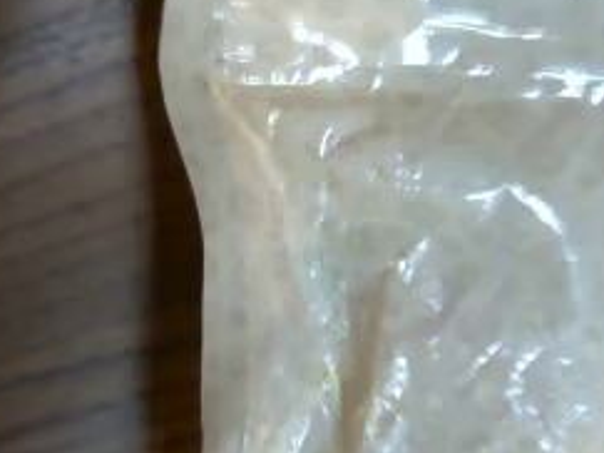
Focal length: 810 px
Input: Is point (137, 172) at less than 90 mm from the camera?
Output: no
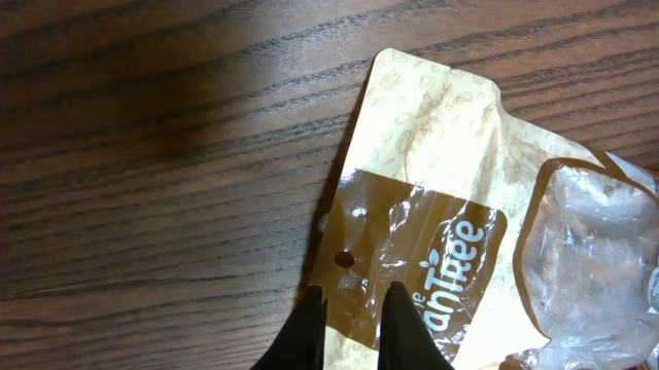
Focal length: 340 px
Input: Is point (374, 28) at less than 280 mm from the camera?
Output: yes
